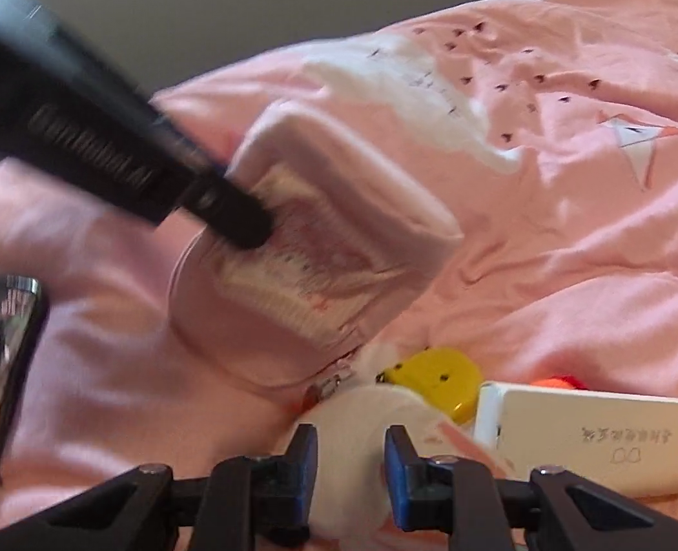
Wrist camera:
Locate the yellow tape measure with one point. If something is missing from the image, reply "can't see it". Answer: column 441, row 380
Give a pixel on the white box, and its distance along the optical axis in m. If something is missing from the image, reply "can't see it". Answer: column 593, row 441, 0.196 m
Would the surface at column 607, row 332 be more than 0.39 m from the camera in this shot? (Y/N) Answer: N
